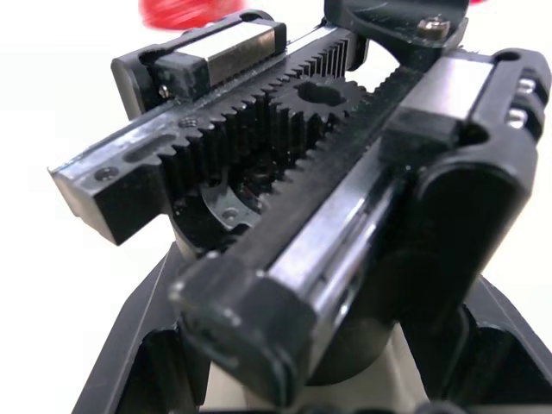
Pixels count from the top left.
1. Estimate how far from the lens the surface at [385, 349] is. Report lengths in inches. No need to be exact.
Close to 3 inches.
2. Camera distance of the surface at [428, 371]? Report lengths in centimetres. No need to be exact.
7 centimetres, roughly.
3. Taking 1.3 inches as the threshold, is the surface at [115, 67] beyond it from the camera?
yes
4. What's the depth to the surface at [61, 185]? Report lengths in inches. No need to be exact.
2 inches.
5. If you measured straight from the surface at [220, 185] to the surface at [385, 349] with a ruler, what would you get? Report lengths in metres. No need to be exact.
approx 0.06 metres
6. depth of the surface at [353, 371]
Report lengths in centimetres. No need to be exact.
About 8 centimetres from the camera.
